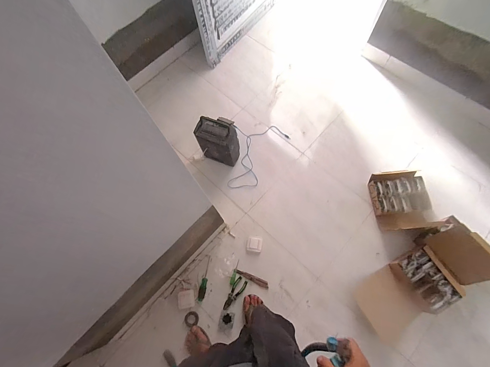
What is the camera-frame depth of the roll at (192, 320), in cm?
115.0
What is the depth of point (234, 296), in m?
1.166
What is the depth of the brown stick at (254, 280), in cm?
119.1
